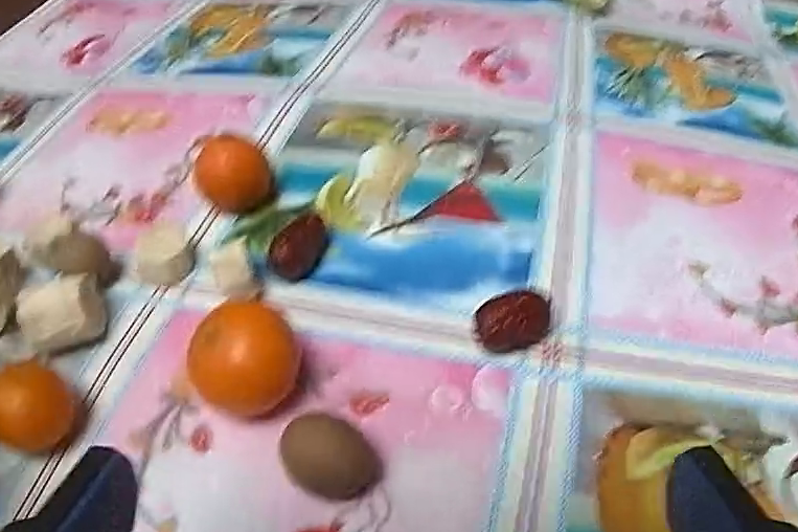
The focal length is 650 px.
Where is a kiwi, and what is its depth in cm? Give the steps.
Pixel: (329, 453)
Opposite edges: (295, 418), (361, 498)
Size in pixels = sqrt((361 - 295)^2 + (498 - 418)^2) = 104 px
Real size ≈ 2.9 cm
Distance from the camera = focal length * real size / size in pixels = 650 * 2.9 / 104 = 18.1 cm
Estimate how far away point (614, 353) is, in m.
0.207
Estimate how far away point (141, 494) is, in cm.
17.3
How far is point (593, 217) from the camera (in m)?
0.258
